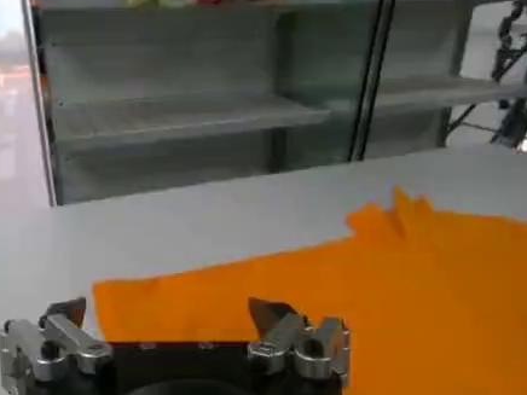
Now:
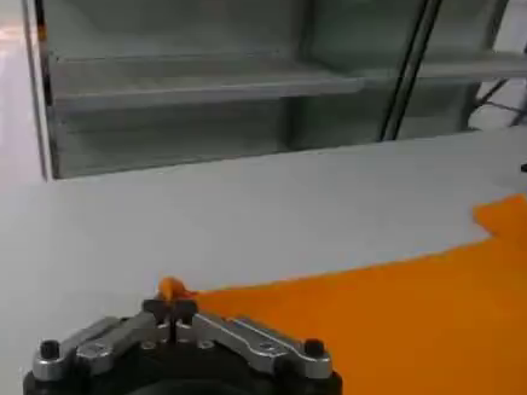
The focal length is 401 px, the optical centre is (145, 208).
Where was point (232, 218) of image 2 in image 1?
[178, 231]
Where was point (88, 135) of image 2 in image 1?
[90, 169]
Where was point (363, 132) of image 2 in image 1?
[334, 156]
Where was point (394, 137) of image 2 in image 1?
[361, 158]
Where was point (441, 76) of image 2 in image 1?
[404, 104]
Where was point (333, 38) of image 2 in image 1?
[303, 75]
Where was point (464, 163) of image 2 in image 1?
[370, 184]
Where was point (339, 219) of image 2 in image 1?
[255, 229]
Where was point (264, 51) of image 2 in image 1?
[245, 88]
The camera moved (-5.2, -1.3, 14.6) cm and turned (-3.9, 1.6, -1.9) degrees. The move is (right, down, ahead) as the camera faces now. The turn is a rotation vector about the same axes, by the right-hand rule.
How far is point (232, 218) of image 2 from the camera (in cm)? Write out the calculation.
In image 1: (178, 231)
Lens distortion: small
With the camera's turn undone = (178, 231) rotated by (3.9, -1.6, 1.9) degrees = (166, 205)
Shift in x = 166 - 232 = -66 px
Pixels from centre = 166 - 145 = 21 px
Depth = (focal length · move right - pixels from centre · move ahead) / shift = (401 · (-5.2) - 21 · 14.6) / (-66) = (-2085.2 - 306.6) / (-66) = -2391.8 / (-66) = 36.2 cm
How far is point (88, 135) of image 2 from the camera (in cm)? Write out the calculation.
In image 1: (90, 169)
Lens distortion: small
With the camera's turn undone = (90, 169) rotated by (3.9, -1.6, 1.9) degrees = (80, 139)
Shift in x = 80 - 88 = -8 px, too small to triangulate
Depth ≈ 134.1 cm
